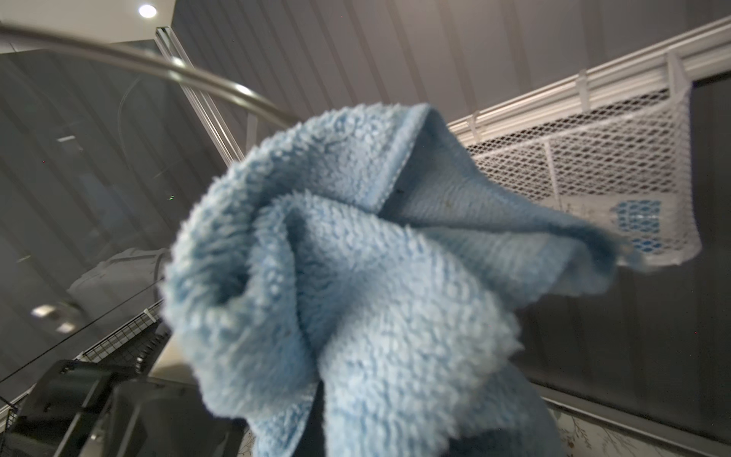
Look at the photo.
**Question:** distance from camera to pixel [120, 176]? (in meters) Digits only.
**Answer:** 0.611

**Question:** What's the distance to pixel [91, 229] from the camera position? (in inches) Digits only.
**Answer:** 22.3

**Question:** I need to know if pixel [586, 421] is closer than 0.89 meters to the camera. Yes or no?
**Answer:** yes

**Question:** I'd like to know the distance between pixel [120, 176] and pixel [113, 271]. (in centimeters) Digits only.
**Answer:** 20.9

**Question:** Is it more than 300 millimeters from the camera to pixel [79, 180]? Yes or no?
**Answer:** yes

